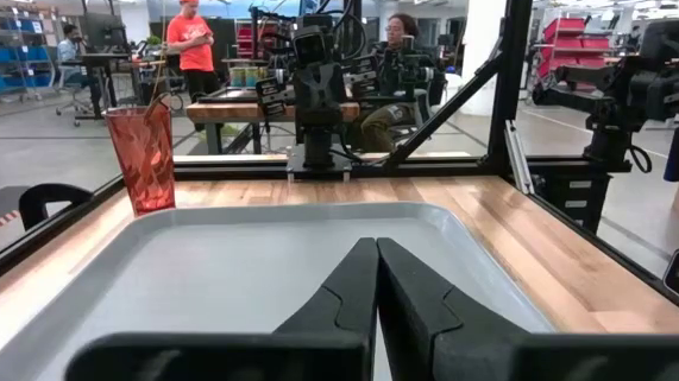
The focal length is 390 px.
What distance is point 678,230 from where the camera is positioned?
7.837 feet

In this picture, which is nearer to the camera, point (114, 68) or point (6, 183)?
point (6, 183)

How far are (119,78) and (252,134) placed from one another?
11.996 feet

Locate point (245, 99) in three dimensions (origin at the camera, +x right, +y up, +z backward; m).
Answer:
(-0.436, 0.426, -1.794)

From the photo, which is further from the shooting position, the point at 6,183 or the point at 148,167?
the point at 6,183

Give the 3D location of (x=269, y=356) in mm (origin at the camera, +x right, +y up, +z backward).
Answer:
(-6, -15, -35)

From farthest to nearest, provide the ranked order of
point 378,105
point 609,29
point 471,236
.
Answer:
1. point 609,29
2. point 378,105
3. point 471,236

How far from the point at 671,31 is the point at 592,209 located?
13.46 inches

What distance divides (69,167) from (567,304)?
3.941 m

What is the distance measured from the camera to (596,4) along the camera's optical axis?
16.013 feet

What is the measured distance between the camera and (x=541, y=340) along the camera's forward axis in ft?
0.116

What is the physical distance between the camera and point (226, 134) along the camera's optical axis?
194.3cm

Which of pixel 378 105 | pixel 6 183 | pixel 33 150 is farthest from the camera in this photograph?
pixel 33 150

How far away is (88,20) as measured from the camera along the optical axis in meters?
4.687

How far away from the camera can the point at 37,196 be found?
585 mm

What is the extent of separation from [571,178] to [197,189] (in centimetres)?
72.6

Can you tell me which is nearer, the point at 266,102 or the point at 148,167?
the point at 148,167

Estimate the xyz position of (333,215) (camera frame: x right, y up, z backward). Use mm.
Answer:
(-8, -37, -572)

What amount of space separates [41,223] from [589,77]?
983 millimetres

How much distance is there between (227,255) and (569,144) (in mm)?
3978

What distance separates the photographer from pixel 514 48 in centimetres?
68.3

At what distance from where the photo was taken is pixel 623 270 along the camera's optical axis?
44.0 cm

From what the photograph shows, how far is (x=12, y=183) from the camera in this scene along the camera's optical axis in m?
3.013
